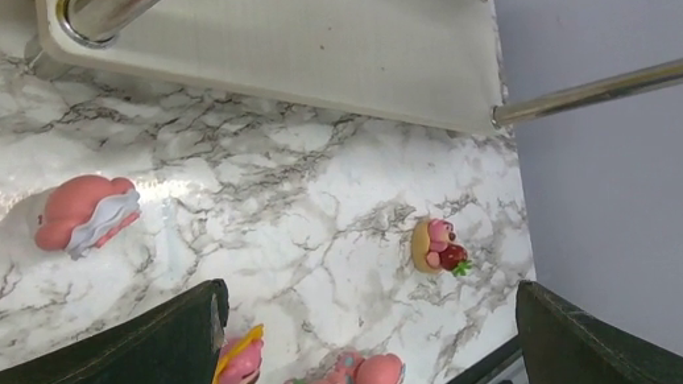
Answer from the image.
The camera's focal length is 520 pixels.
the strawberry lateral offset from jaws	3 in to the right
the strawberry offset from the jaw tips along pointing direction	10 in
